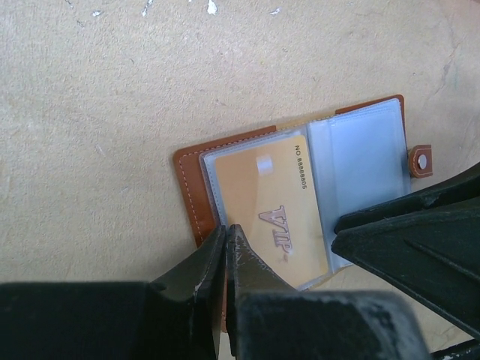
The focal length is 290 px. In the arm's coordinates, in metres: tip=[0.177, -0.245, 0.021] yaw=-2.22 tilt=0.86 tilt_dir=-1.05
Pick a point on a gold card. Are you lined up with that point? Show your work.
Gold card: at (265, 180)
Spot straight below the gripper: (221, 228)
Offset right in the picture ≈ 0.023 m
Offset up in the picture ≈ 0.025 m
Picture right, in the arm's axes = (cos(yaw), sin(yaw)) = (cos(-2.22), sin(-2.22)) = (-0.605, -0.797)
Picture up, in the arm's axes = (-sin(yaw), cos(yaw)) = (0.797, -0.605)
Move = offset right · picture right + offset up · picture up = 0.023 · (-0.605, -0.797) + 0.025 · (0.797, -0.605) = (0.006, -0.033) m
Target = tip + move = (0.177, -0.245) + (0.006, -0.033) = (0.183, -0.278) m
Distance to move = √(0.006² + (-0.033)²) = 0.034 m
Lined up (within 0.02 m)? 0.034 ≥ 0.02, so no
